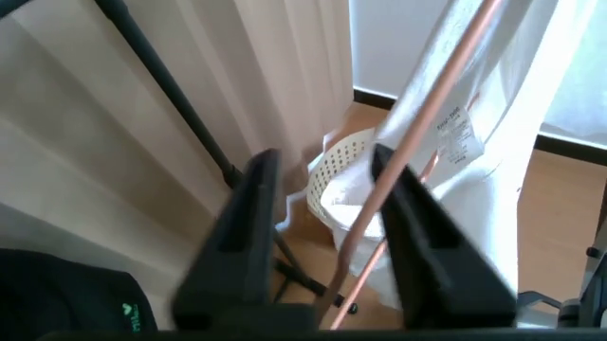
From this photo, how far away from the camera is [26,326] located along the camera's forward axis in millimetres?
376

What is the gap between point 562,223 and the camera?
113.3 centimetres

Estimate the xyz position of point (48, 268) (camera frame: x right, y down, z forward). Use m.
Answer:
(-0.364, 0.140, 0.442)

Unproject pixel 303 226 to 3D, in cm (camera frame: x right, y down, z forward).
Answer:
(1.3, 23.5, 132.7)

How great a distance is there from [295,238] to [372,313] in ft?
1.370

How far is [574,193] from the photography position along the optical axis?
3.889 ft

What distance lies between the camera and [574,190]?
1.190 metres

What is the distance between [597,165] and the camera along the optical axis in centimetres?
122.6

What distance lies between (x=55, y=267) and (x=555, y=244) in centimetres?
144.1

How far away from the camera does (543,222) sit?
3.766ft

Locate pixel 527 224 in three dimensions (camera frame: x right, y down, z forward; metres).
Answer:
(0.865, 0.196, 1.154)

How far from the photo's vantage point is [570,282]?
1019 millimetres

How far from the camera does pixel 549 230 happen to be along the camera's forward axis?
3.698 ft

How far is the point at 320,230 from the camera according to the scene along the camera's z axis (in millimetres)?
1300

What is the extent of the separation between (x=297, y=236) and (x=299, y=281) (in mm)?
200
